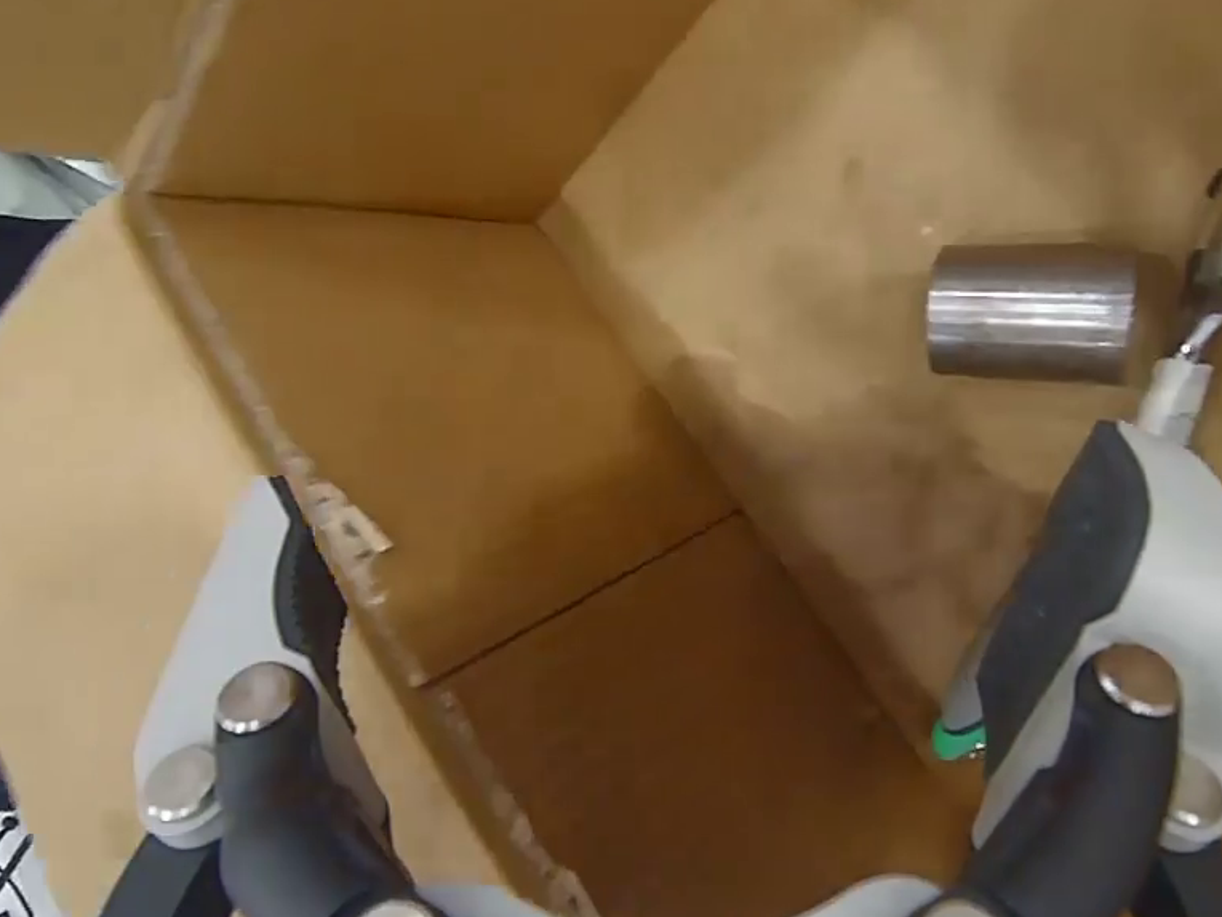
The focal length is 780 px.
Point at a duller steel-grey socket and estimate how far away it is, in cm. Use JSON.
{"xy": [1037, 308], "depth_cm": 20.9}
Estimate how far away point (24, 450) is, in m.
0.197
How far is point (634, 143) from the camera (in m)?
0.292
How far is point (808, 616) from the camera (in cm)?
27.9
